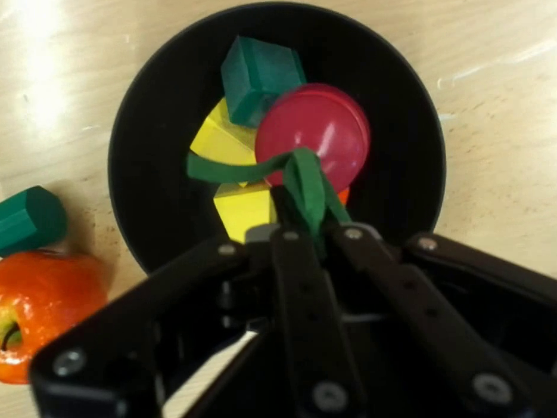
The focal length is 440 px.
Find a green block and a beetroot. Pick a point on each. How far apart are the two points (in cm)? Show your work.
Green block: at (263, 79), depth ≈ 22.4 cm
Beetroot: at (317, 126), depth ≈ 21.0 cm
Difference across the image ≈ 3.7 cm
Depth difference = 22.4 - 21.0 = 1.4 cm
Distance = √(difference across the image² + depth difference²) = √(3.7² + 1.4²) = 4.0 cm
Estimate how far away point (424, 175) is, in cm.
22.9
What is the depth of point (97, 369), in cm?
7.8
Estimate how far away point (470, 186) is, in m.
0.285
